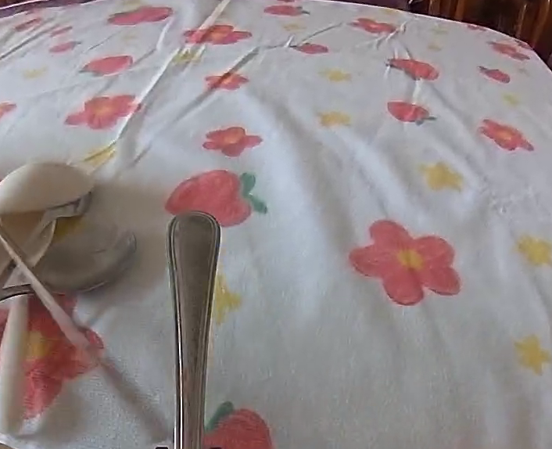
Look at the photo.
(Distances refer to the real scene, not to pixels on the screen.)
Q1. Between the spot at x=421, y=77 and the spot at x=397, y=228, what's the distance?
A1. 9 in

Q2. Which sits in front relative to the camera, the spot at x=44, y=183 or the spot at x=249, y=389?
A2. the spot at x=249, y=389

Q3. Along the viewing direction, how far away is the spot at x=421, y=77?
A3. 16 in

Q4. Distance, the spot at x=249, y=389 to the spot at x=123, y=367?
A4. 2 in

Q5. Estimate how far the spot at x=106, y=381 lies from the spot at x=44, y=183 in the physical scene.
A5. 5 in

